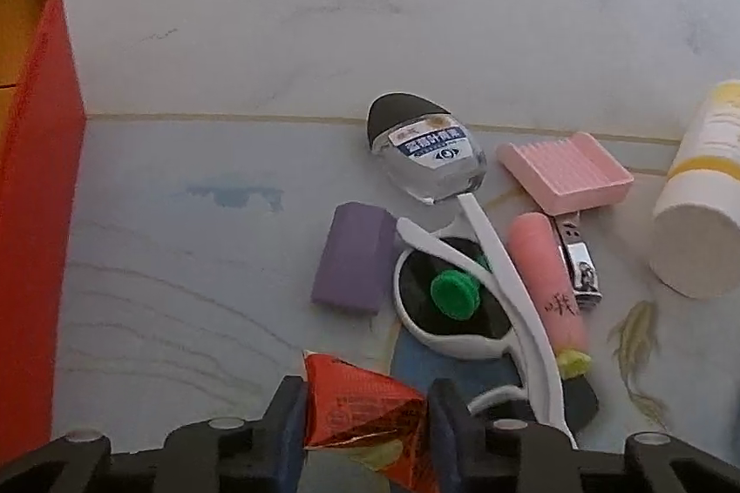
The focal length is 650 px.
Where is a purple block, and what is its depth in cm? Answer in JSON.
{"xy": [350, 256], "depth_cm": 20.9}
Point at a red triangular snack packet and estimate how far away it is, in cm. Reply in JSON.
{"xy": [370, 424], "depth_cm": 13.7}
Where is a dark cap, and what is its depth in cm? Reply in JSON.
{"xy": [406, 114], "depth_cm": 25.2}
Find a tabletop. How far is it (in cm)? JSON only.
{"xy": [244, 23], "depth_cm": 30.3}
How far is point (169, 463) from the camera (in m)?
0.087
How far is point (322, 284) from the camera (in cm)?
20.5
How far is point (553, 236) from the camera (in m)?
0.227
